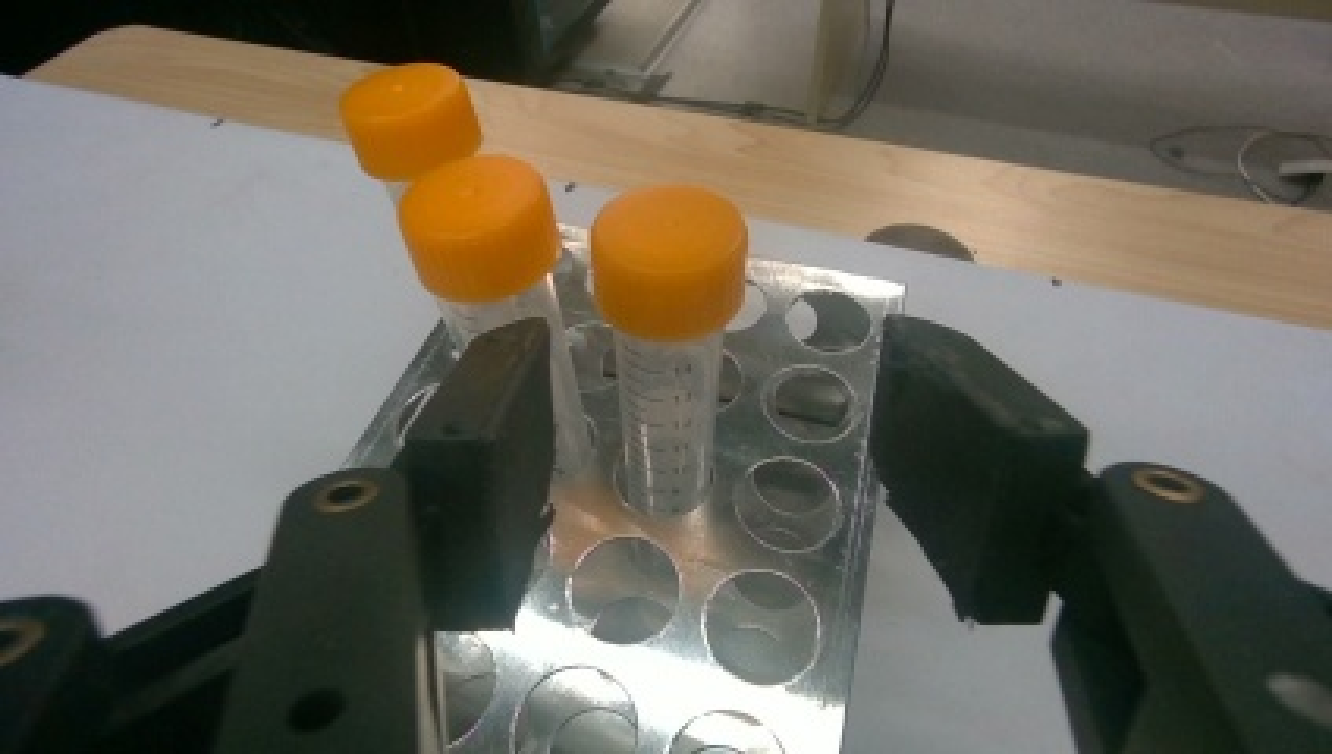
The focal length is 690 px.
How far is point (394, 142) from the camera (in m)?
0.109
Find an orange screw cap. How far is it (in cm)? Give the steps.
Pixel: (409, 117)
Edges: (354, 141), (468, 95)
Apparent span = √((468 − 354)² + (141 − 95)²) = 123 px
True span ≈ 2.0 cm
Distance from the camera = focal length × true span ÷ apparent span = 690 × 2.0 ÷ 123 = 11.2 cm
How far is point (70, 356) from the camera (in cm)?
25.4
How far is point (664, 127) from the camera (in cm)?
36.7
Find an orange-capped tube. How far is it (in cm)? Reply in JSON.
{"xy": [667, 227], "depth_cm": 8.9}
